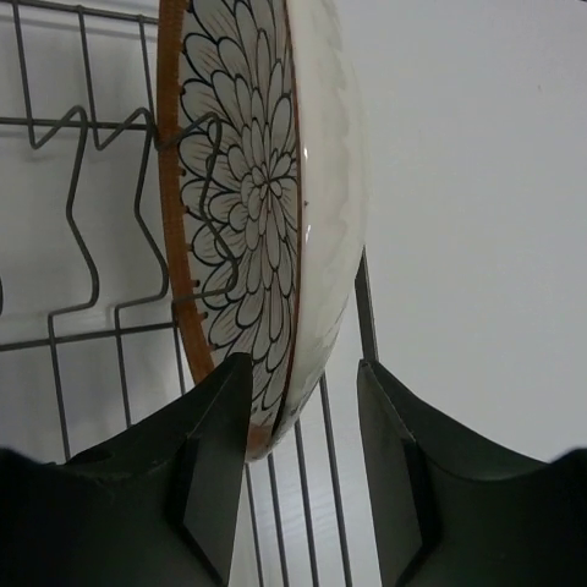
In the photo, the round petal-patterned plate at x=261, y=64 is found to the left of the gripper.
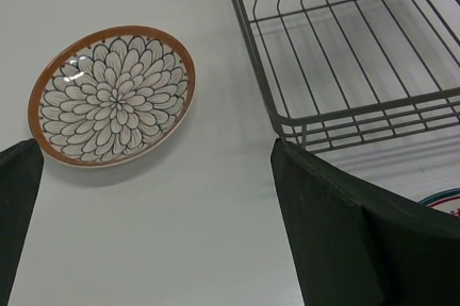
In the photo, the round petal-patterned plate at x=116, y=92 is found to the left of the gripper.
